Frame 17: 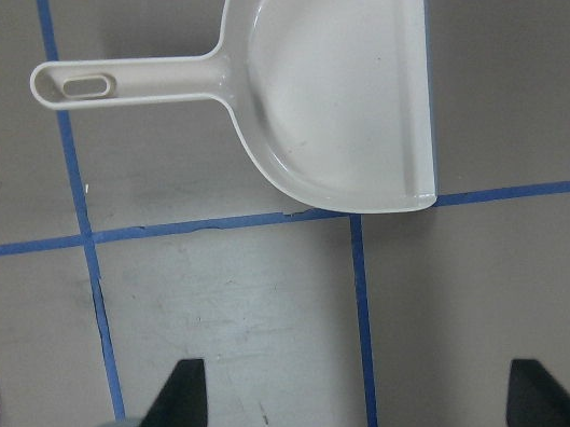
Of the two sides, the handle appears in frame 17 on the left.
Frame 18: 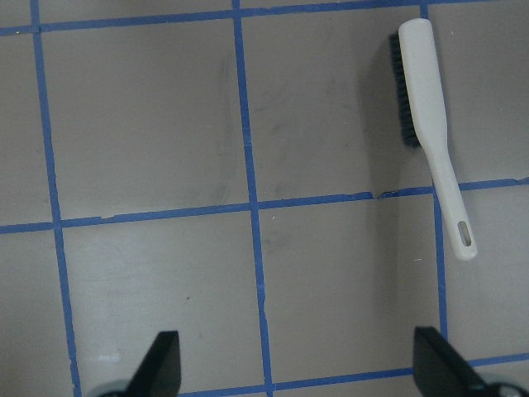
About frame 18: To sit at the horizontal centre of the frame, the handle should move left.
